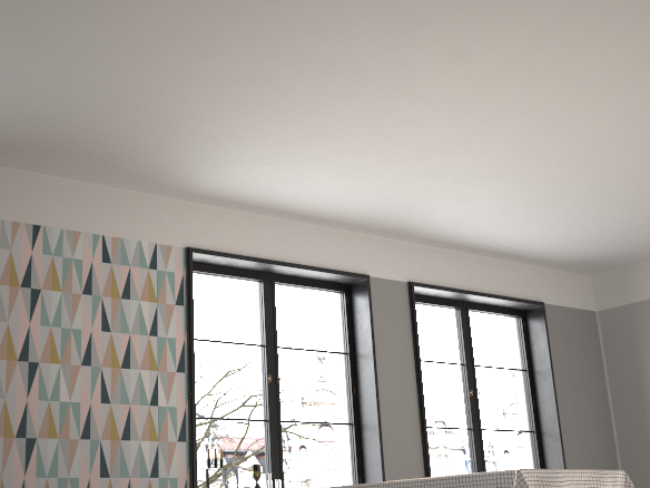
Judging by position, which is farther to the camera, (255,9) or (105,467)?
(105,467)

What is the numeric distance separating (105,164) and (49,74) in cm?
139

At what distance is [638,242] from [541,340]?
4.33 ft

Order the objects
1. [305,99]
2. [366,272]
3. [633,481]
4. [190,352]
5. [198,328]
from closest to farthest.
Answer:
[305,99] → [190,352] → [366,272] → [633,481] → [198,328]

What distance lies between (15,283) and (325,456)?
138 ft

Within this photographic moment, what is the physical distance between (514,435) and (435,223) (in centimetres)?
4982

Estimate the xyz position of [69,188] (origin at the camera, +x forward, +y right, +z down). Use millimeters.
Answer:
(6845, -1805, -389)

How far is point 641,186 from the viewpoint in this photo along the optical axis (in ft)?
25.7

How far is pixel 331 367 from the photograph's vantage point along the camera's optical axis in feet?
160

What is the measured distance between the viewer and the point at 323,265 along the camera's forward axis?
8201mm

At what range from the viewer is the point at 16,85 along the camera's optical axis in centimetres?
539

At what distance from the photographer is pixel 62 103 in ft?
18.6

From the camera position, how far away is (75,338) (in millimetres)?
6588

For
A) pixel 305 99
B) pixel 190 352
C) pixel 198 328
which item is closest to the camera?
pixel 305 99

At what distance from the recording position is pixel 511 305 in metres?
9.79

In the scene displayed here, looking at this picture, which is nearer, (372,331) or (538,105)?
(538,105)

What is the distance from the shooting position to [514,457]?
55.6 m

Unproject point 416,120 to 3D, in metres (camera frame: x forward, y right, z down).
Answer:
(6.27, 0.58, -0.78)

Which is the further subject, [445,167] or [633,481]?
[633,481]

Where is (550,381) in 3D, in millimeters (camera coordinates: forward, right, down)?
(9684, 2154, 1317)

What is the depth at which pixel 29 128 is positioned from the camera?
5.97m

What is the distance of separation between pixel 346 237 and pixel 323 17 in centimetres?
370

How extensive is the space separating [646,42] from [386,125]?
64.1 inches
